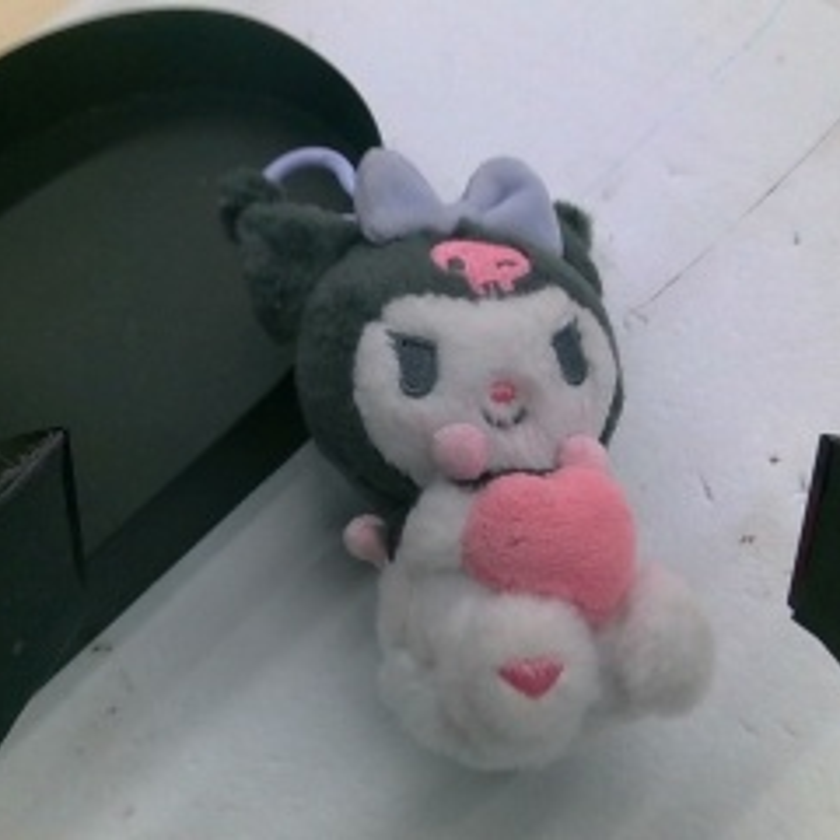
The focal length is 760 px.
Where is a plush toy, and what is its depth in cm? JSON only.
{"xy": [428, 299], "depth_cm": 13.7}
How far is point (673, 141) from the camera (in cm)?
21.5
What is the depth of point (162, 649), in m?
0.17
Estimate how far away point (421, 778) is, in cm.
15.4
